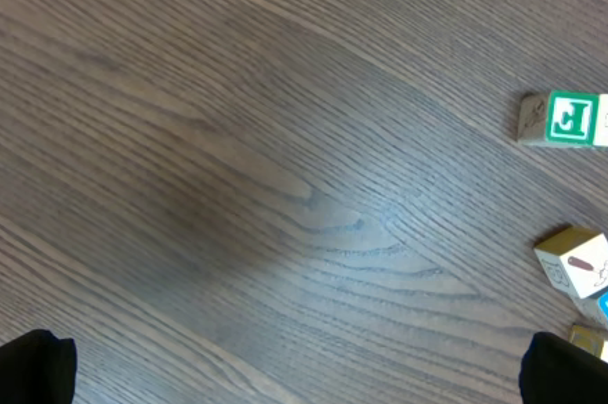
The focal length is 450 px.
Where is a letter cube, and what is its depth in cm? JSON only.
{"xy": [576, 255], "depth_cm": 27.0}
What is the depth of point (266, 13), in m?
0.289
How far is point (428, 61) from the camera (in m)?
0.293
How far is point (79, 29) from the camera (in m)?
0.287
